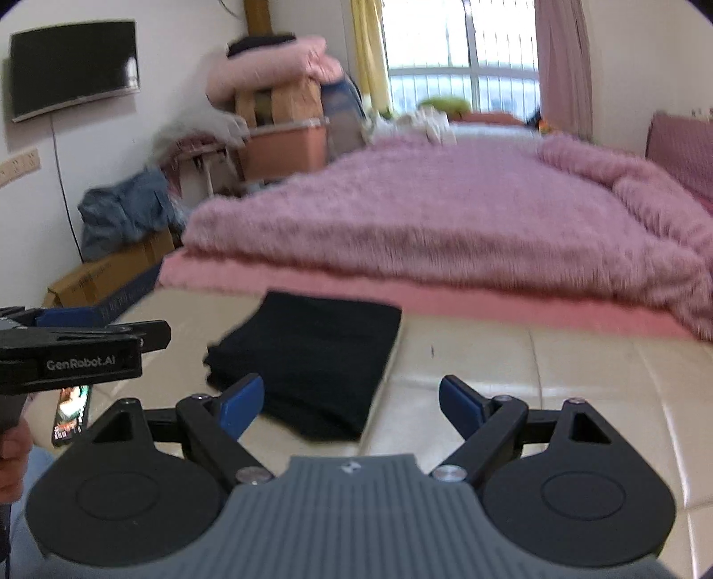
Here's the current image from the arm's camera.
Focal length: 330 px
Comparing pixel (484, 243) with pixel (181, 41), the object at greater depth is pixel (181, 41).
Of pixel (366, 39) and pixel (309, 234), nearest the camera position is pixel (309, 234).
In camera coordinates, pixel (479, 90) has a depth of 7.7 feet.
